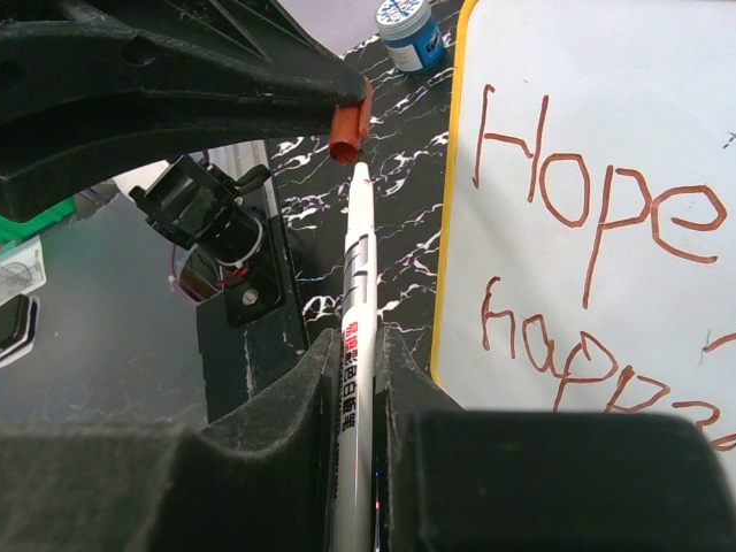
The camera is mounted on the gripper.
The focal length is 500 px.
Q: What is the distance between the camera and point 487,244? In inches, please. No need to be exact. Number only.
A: 11
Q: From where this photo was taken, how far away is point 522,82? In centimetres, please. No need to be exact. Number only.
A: 24
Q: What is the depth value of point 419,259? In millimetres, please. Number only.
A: 474
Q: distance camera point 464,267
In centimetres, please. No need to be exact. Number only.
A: 31
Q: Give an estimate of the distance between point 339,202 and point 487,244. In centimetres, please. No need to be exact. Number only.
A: 30
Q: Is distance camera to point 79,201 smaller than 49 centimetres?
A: No.
